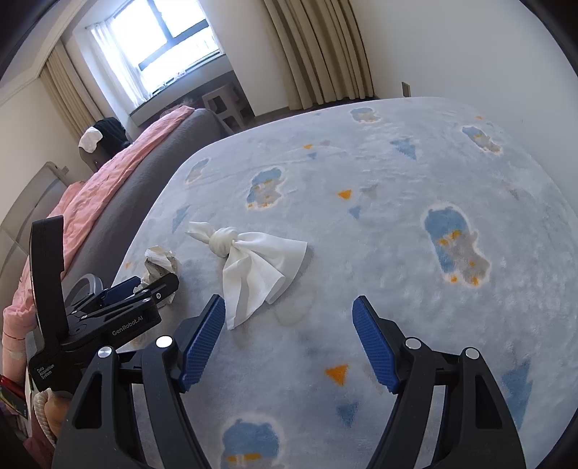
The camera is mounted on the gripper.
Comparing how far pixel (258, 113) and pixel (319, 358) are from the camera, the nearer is pixel (319, 358).
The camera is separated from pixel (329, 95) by one hundred forty-six centimetres.
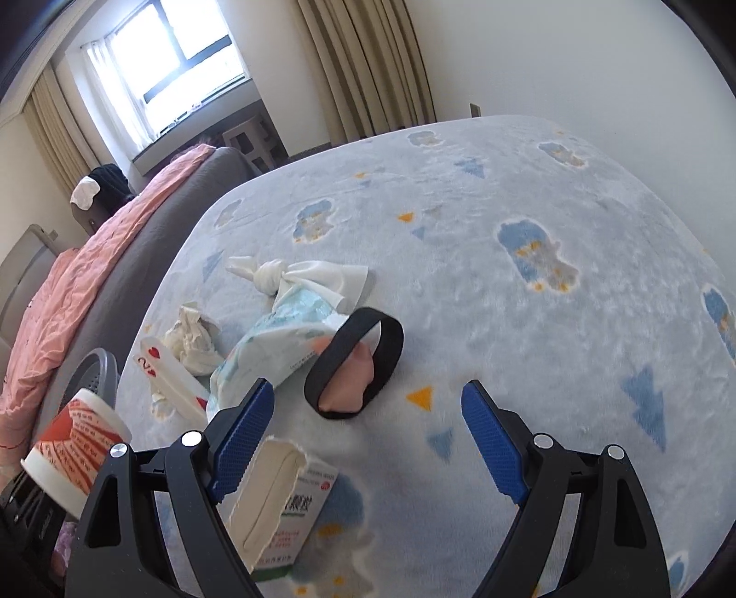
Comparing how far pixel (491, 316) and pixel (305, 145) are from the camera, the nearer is pixel (491, 316).
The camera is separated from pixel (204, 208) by seventy-four centimetres.
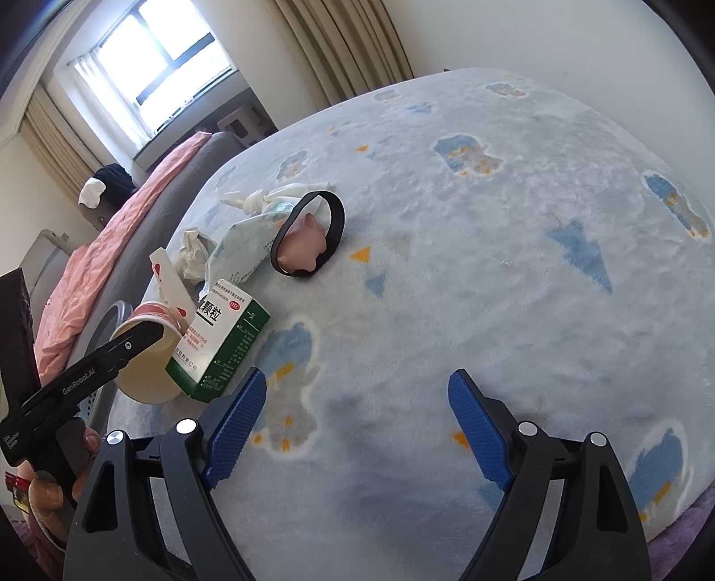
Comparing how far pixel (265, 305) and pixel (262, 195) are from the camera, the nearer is pixel (265, 305).
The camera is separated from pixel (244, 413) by nine centimetres.
